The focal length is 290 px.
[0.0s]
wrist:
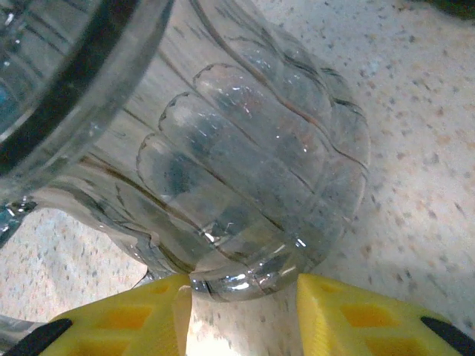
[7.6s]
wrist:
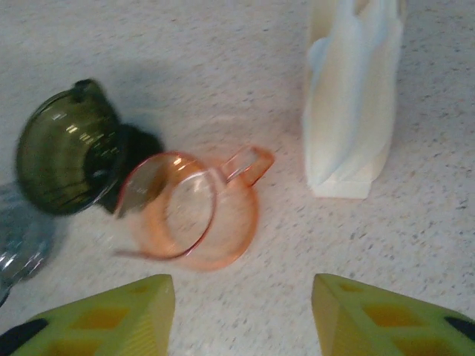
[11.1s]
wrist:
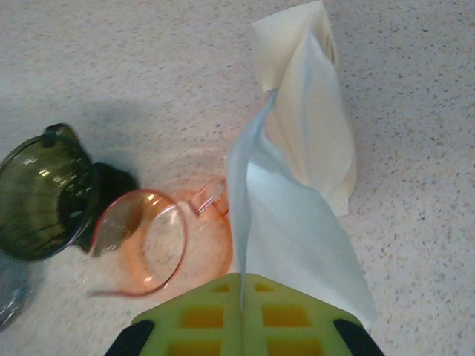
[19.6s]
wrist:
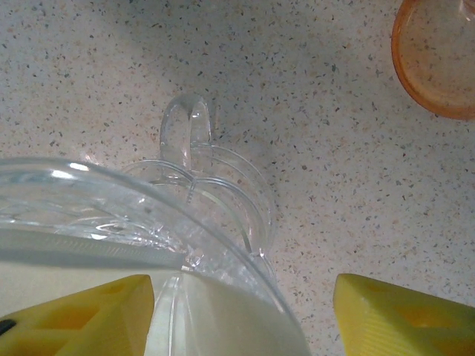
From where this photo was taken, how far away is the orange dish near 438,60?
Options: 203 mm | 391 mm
203 mm
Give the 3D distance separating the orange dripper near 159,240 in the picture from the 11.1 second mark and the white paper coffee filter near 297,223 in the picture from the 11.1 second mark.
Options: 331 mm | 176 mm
176 mm
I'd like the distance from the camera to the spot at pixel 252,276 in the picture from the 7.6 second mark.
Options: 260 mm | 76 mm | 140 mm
260 mm
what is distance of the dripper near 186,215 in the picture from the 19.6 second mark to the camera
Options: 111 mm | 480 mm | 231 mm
231 mm
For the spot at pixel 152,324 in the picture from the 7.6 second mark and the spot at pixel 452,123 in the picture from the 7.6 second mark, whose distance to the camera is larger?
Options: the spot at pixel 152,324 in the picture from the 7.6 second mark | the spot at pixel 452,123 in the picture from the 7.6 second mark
the spot at pixel 452,123 in the picture from the 7.6 second mark
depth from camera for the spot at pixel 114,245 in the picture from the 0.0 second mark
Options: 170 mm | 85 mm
170 mm
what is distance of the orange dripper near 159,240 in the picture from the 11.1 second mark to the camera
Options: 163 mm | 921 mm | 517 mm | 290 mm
290 mm
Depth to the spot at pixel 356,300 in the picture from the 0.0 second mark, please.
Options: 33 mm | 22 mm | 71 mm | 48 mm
71 mm
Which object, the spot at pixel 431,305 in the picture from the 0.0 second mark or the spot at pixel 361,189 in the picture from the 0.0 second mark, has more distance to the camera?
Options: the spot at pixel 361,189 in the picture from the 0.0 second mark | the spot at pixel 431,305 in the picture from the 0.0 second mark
the spot at pixel 361,189 in the picture from the 0.0 second mark
